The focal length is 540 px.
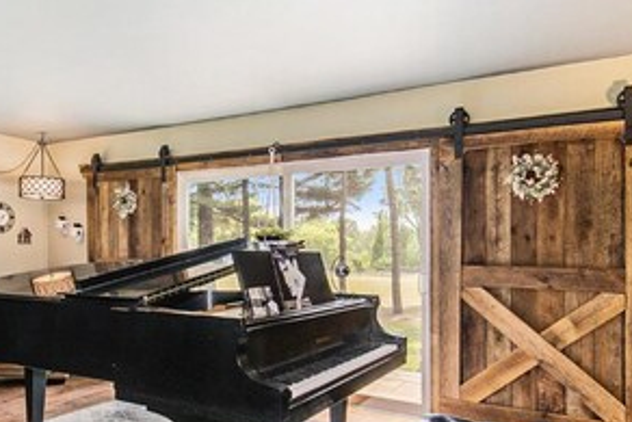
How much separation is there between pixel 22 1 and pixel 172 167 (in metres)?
2.82

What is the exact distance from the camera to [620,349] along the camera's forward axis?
3.97 meters

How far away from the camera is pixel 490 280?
14.0 feet

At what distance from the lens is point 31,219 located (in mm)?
6182

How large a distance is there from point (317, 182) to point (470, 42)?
183 centimetres

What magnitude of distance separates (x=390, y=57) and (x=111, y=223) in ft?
11.7

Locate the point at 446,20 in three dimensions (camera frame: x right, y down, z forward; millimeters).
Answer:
(683, -1055, 3358)

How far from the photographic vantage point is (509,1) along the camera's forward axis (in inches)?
124

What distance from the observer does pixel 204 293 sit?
360cm

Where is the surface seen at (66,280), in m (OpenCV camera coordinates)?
(-1.93, 0.54, 3.85)

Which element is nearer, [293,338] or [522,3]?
[293,338]

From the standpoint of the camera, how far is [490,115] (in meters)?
4.41

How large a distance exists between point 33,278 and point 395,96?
10.6ft

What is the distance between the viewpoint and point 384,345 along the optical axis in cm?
303

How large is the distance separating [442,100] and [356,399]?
2.58m

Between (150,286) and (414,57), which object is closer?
(150,286)

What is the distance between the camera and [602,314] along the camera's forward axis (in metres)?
3.99

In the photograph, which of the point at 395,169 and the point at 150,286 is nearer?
the point at 150,286

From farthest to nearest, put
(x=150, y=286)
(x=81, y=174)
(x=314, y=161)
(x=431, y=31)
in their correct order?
(x=81, y=174), (x=314, y=161), (x=431, y=31), (x=150, y=286)

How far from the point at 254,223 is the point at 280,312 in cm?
291

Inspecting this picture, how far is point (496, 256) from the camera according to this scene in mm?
4317

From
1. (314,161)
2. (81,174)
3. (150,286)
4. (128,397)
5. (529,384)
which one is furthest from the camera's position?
(81,174)

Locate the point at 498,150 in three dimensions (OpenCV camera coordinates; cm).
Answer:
(127, -42, 436)
